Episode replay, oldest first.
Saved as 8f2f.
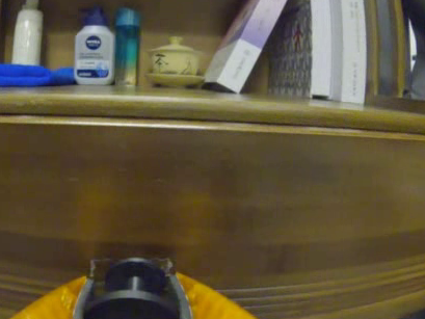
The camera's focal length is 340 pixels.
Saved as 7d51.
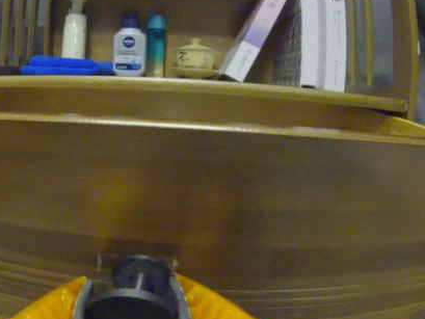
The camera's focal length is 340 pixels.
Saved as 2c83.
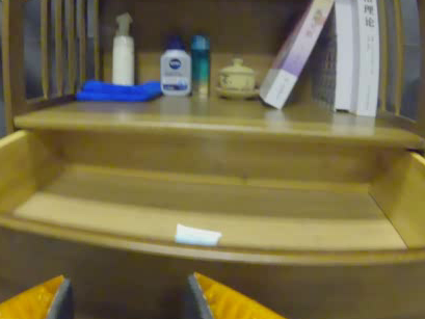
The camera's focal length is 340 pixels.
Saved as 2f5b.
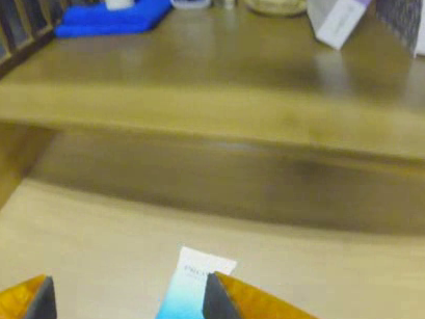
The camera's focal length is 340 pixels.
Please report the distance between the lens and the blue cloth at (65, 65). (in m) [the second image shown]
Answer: Around 0.484 m.
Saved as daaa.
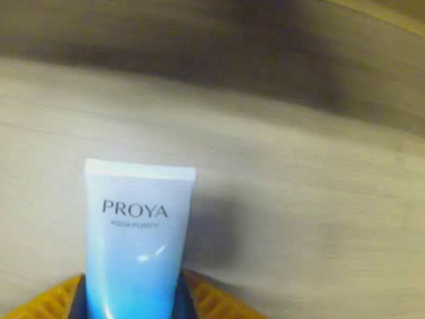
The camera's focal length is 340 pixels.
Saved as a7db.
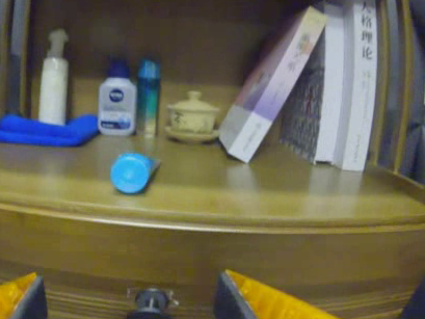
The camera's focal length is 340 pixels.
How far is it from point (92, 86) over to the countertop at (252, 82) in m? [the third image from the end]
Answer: Roughly 0.143 m in a straight line.
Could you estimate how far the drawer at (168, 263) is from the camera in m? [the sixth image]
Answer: Estimated at 0.243 m.
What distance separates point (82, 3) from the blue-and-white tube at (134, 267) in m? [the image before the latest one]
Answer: ~0.167 m
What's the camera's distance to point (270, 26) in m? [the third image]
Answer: 0.655 m.
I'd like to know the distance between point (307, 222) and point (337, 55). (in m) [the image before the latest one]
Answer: They're about 0.117 m apart.
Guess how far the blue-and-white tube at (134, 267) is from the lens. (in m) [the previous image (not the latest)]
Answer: Close to 0.116 m.
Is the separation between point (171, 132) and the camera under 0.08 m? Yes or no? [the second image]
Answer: no
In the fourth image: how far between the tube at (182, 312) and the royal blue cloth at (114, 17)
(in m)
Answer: About 0.388 m apart.
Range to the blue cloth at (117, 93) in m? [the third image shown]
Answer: 0.571 m.
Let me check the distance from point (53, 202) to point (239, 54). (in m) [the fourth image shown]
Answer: Estimated: 0.265 m.
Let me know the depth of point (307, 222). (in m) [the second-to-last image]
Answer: I'd say 0.164 m.
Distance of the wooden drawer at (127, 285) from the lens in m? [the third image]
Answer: Looks like 0.168 m.
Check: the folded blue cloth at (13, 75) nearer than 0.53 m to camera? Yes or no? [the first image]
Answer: yes
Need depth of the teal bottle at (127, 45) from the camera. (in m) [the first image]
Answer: 0.477 m from the camera.
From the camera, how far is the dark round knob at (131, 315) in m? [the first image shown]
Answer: I'd estimate 0.100 m.
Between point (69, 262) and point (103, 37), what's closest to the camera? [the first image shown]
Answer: Point (69, 262) is closest.
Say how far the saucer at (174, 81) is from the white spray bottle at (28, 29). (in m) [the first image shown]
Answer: 0.256 m
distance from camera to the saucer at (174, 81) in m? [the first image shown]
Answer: Roughly 0.450 m from the viewpoint.
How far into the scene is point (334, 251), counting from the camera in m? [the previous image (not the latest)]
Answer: Depth: 0.164 m.
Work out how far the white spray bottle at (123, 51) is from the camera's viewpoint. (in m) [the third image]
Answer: I'd say 0.644 m.
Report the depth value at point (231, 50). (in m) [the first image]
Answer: Approximately 0.370 m.
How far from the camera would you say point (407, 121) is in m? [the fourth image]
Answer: The camera is 0.233 m from point (407, 121).
